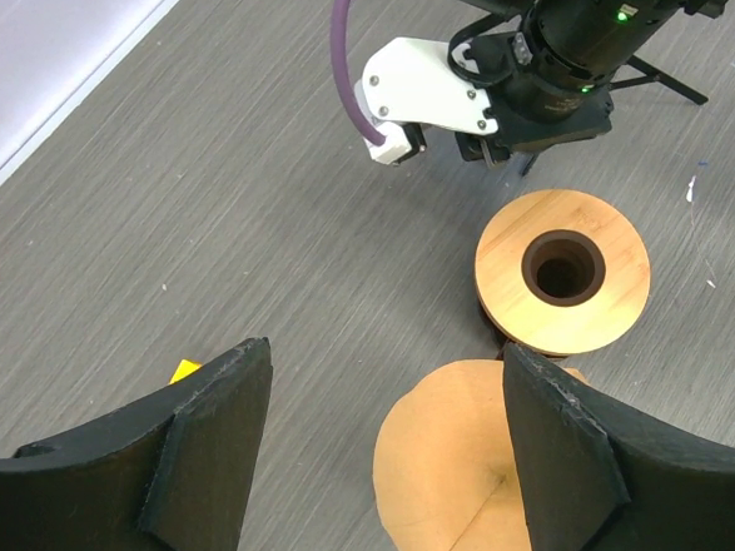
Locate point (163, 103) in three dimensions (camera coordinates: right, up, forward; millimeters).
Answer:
(-207, 175, 563)

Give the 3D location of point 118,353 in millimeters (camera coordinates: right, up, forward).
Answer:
(-220, -70, 487)

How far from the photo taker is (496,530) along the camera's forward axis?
214 millimetres

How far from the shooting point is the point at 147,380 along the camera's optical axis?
0.476m

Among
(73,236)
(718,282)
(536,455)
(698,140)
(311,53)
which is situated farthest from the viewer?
(311,53)

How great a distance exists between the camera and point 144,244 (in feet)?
1.695

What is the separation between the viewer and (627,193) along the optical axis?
480 millimetres

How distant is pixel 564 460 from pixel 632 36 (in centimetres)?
23.2

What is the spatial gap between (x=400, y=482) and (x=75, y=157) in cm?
49.3

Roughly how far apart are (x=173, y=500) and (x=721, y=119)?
22.63 inches

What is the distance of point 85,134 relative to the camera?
561mm

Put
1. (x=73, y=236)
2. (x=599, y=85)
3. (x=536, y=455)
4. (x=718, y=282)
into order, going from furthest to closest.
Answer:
(x=73, y=236) → (x=718, y=282) → (x=599, y=85) → (x=536, y=455)

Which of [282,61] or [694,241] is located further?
[282,61]

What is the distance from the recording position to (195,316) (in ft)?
1.607

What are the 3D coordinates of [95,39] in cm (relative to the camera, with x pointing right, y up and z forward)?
(-28.3, 24.7, 58.2)

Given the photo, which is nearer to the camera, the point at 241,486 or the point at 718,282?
the point at 241,486

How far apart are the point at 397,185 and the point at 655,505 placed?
1.506ft

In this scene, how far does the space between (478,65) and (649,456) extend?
11.85 inches

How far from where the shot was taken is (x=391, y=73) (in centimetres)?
30.8

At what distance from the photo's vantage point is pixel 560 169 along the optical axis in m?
0.494

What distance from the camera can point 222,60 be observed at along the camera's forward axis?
1.879 feet

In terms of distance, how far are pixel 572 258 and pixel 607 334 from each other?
6.1 cm

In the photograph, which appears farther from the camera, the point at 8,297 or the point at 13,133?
the point at 13,133
